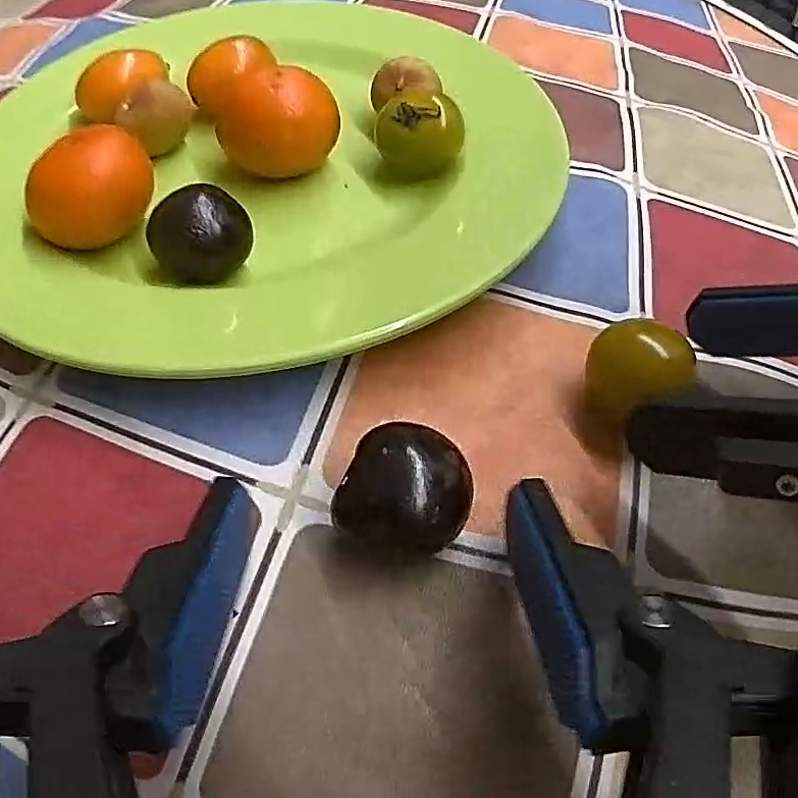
> Using only one horizontal arrow key, which one, right or left, walks a crosshair from the dark plum onto the green fruit located at (640, 367)?
right
> Looking at this photo, which side of the green fruit located at (640, 367) holds the dark plum, left or right?
left
> After a quarter turn clockwise of the image, which of the dark plum or the green fruit located at (640, 367) lies closer to the right edge?
the green fruit
